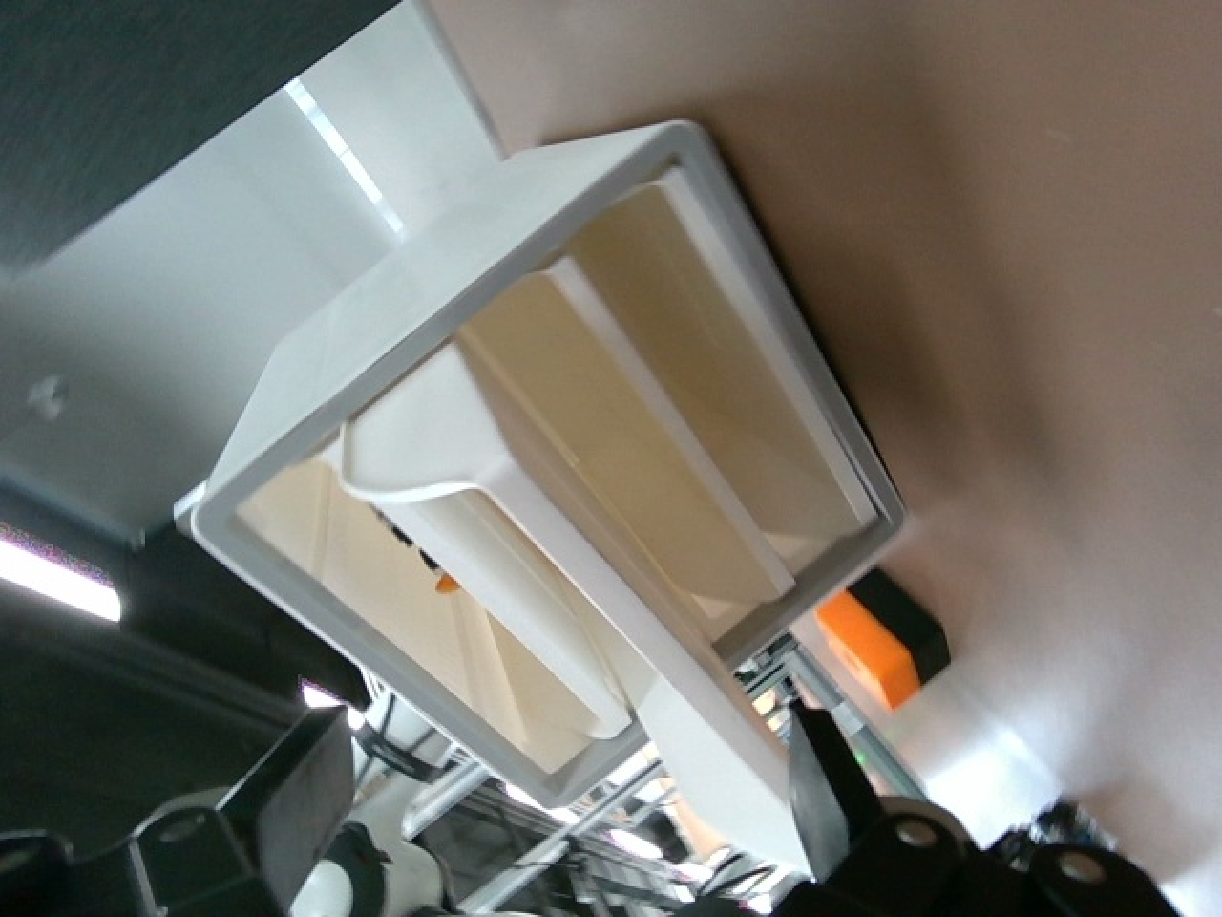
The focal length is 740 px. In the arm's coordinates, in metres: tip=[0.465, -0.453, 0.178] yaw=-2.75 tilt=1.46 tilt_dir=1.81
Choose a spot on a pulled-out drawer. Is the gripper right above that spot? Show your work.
Pulled-out drawer: at (573, 575)
Spot straight below the gripper: (1187, 262)
Error right in the image ≈ -0.030 m
Error up in the image ≈ -0.081 m
Image right, in the arm's axes = (cos(yaw), sin(yaw)) = (cos(-2.75), sin(-2.75)) = (-0.924, -0.382)
Image up, in the arm's axes = (-sin(yaw), cos(yaw)) = (0.382, -0.924)
Move = error right · image right + error up · image up = -0.030 · (-0.924, -0.382) + (-0.081) · (0.382, -0.924) = (-0.003, 0.086) m
Target = tip + move = (0.465, -0.453) + (-0.003, 0.086) = (0.462, -0.367) m
Distance to move = √((-0.003)² + 0.086²) = 0.086 m
Lined up (within 0.02 m)? 0.086 ≥ 0.02, so no
